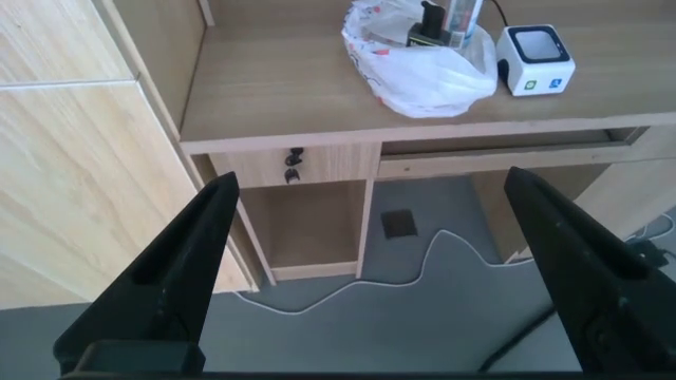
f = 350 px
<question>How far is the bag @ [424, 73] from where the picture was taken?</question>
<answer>52.3 cm</answer>
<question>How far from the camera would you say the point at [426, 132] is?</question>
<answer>56.8 cm</answer>
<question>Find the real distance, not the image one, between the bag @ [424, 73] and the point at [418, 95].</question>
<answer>3.3 cm</answer>
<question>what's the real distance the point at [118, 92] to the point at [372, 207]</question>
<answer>93.5 cm</answer>
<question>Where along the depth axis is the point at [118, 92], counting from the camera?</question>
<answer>45.5 cm</answer>
